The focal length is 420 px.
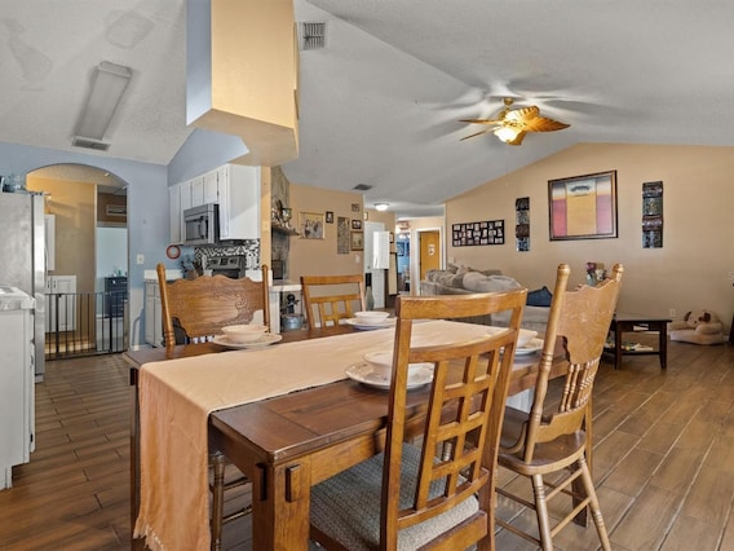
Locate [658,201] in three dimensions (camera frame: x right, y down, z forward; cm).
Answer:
(429, -109, 624)

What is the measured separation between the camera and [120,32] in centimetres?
312

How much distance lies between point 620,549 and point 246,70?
294 cm

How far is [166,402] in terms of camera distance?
1088 mm

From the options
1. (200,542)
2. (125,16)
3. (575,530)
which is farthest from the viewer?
(125,16)

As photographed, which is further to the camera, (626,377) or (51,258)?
(51,258)

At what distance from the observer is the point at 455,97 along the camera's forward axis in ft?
15.4

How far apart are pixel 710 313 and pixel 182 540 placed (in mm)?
6732

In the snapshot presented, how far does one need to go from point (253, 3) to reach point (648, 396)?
3.89 meters

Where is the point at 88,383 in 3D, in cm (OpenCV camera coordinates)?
(-245, 95, 364)

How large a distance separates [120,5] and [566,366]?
11.7 ft

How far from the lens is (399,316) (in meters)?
0.80

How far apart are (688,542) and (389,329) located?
4.50 ft

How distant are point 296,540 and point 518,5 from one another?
295cm

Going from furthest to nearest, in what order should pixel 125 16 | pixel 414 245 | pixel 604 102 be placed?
pixel 414 245
pixel 604 102
pixel 125 16

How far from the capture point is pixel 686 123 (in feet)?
15.7

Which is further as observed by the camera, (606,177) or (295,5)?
(606,177)

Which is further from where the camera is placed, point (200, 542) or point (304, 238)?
point (304, 238)

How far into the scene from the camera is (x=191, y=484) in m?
0.98

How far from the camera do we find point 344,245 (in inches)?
296

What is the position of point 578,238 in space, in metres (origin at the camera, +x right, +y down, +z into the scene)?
(3.55, -0.62, 7.10)

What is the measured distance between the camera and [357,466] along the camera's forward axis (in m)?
1.18

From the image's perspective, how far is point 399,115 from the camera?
499cm
